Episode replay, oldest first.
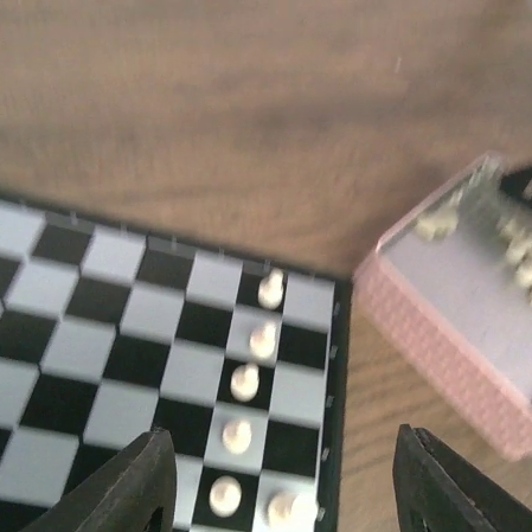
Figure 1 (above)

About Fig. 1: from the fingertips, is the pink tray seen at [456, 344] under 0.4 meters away Yes
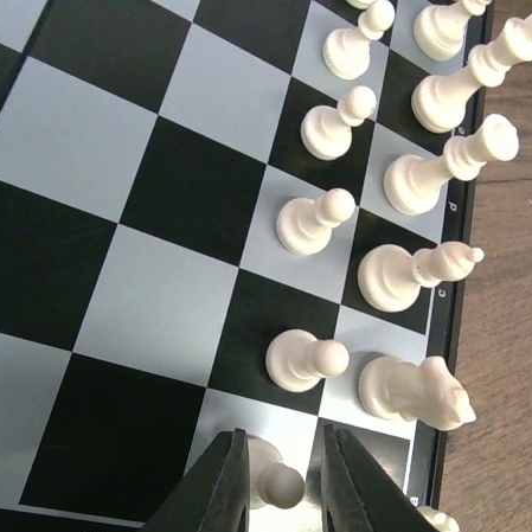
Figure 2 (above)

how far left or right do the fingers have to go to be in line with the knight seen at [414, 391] Looks like 0.031 meters to the right.
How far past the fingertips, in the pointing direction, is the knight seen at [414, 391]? Estimated 0.020 meters.
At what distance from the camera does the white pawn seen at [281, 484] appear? Approximately 0.097 meters.
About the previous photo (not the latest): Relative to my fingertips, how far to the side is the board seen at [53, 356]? 0.126 meters to the left to line up with the board seen at [53, 356].
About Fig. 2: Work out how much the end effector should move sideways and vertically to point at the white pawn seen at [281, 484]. Needs 0.001 meters to the left and 0.006 meters down to point at the white pawn seen at [281, 484].
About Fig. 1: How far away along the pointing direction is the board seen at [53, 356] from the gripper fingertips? About 0.142 meters, forward only.
